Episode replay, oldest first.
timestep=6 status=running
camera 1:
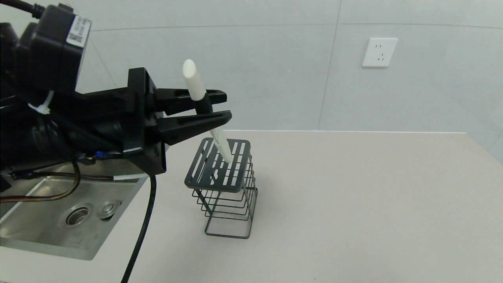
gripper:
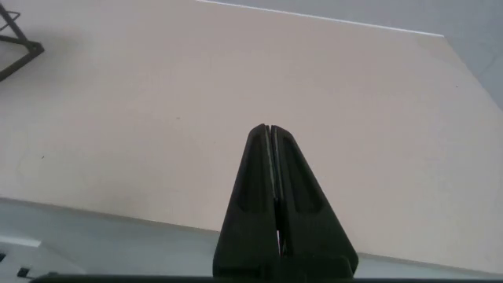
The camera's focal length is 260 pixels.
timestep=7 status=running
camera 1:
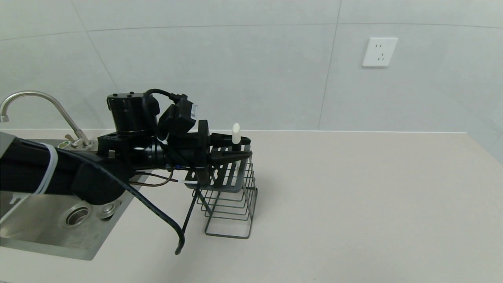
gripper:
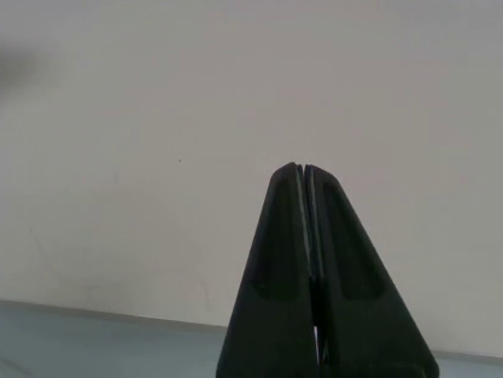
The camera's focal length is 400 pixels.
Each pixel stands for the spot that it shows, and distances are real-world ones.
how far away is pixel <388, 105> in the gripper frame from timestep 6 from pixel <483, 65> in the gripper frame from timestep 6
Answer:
465 mm
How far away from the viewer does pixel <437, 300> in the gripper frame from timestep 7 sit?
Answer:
288 mm
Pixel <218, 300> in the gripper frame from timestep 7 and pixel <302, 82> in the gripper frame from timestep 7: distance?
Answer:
284 mm
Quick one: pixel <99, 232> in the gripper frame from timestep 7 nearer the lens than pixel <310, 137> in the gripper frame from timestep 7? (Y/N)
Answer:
Y
